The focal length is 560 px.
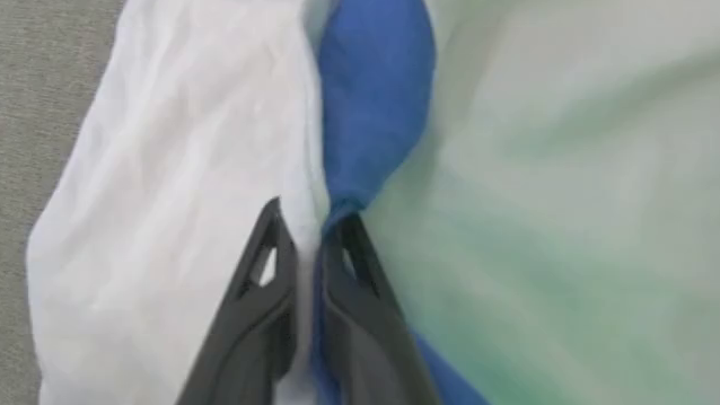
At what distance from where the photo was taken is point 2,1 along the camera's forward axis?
24.7 centimetres

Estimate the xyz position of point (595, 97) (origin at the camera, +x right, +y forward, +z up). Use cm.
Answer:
(5.2, 12.6, 2.3)

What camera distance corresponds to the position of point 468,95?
0.130 meters

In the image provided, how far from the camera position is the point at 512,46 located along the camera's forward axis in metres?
0.130

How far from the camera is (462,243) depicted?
0.127 metres

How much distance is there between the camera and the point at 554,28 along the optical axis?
0.129 metres

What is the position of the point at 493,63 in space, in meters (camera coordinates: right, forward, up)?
(0.031, 0.130, 0.032)

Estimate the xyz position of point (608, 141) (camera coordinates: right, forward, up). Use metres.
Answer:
(0.055, 0.128, 0.014)

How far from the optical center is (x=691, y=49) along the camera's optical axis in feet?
0.407

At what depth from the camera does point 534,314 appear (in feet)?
0.414

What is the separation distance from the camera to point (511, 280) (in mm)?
127

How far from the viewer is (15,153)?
229mm
